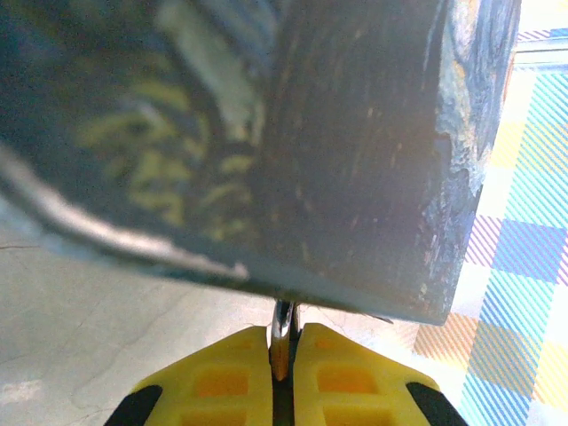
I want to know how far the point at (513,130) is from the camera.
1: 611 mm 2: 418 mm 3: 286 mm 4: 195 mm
1

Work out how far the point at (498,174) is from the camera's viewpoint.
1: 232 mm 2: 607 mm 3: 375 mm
2

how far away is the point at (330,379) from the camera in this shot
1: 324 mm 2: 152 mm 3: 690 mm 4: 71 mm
4

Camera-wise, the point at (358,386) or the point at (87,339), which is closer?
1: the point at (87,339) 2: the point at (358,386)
2

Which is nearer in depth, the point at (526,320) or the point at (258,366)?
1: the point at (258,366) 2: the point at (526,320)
1

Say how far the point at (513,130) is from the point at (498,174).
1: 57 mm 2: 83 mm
2

